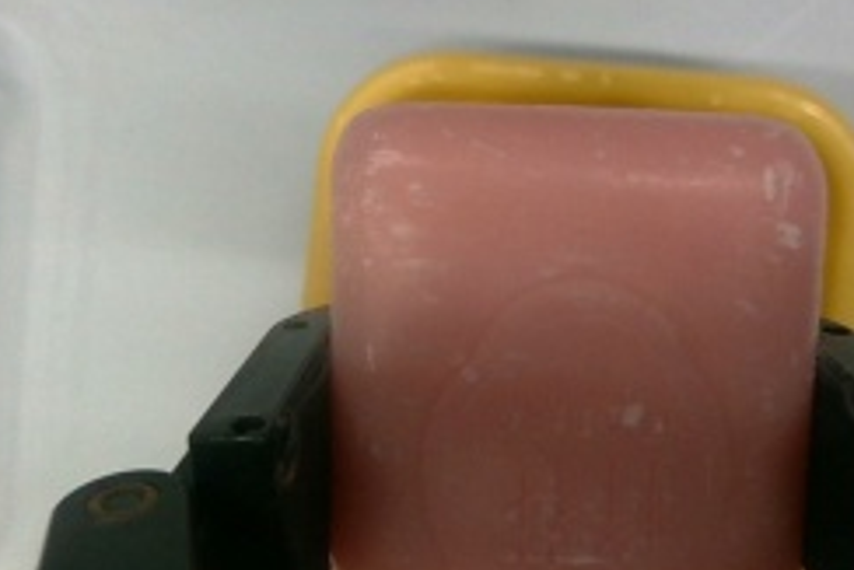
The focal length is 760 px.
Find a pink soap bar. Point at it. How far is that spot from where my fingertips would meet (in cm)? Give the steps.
Where the fingertips would meet: pixel (538, 372), depth ≈ 11.2 cm
Pink soap bar: pixel (579, 243), depth ≈ 7.1 cm
Forward = object depth - fingertip depth = 7.1 - 11.2 = -4.1 cm
Right of the fingertips ≈ 0.1 cm
Down from the fingertips ≈ -1.4 cm
Straight-line distance = √(forward² + right² + down²) = √((-4.1)² + 0.1² + (-1.4)²) = 4.3 cm
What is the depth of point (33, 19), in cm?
17.1
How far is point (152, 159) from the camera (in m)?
0.17
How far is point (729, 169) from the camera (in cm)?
7.1
